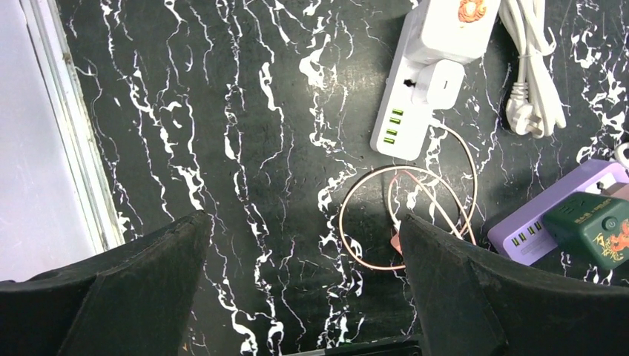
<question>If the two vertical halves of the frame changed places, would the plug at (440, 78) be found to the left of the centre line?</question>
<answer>yes</answer>
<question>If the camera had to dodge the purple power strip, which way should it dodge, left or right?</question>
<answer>left</answer>
